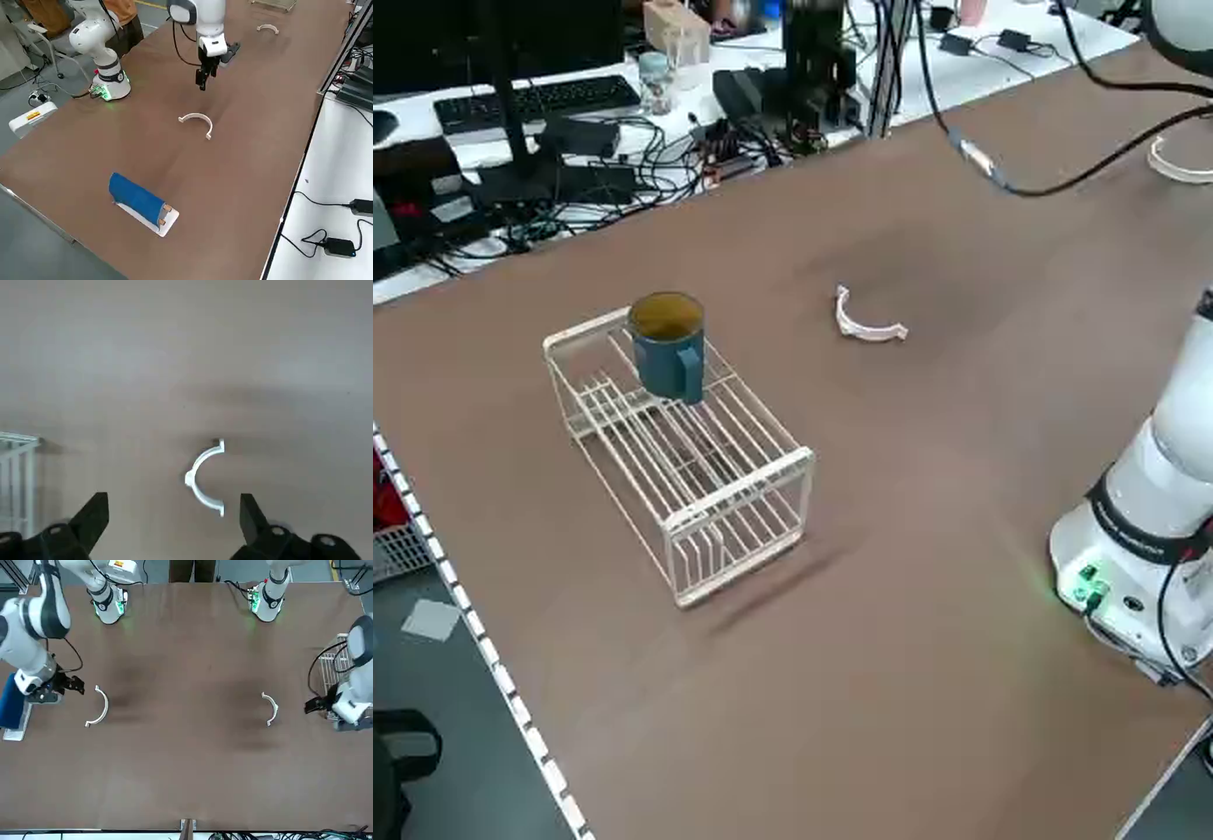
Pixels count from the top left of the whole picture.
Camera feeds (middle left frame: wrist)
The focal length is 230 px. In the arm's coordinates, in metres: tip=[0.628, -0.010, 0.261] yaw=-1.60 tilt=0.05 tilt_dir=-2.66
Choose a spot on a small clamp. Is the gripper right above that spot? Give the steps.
Small clamp: pixel (190, 478)
Going straight down, the gripper lands at: (181, 427)
Gap right in the picture ≈ 0.016 m
Gap up in the picture ≈ -0.099 m
Picture right, in the arm's axes = (cos(yaw), sin(yaw)) = (cos(-1.60), sin(-1.60)) = (-0.029, -1.000)
Picture up, in the arm's axes = (-sin(yaw), cos(yaw)) = (1.000, -0.029)
Move = gap right · picture right + gap up · picture up = 0.016 · (-0.029, -1.000) + (-0.099) · (1.000, -0.029) = (-0.099, -0.013) m
Target = tip + move = (0.628, -0.010) + (-0.099, -0.013) = (0.529, -0.023) m
Length of the move = √((-0.099)² + (-0.013)²) = 0.100 m
Lined up (within 0.02 m)? 0.100 ≥ 0.02, so no
